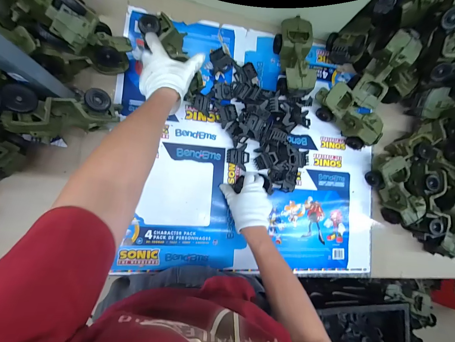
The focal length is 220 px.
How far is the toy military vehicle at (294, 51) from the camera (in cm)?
55.6
